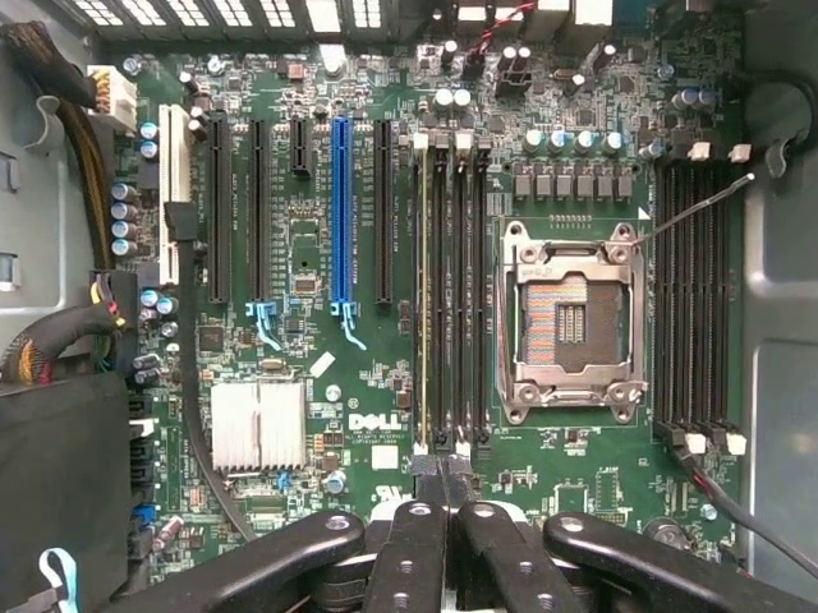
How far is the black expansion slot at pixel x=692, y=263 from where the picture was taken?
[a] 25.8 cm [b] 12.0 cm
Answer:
a
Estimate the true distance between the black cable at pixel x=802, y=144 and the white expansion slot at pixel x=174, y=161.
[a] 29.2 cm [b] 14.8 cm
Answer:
a
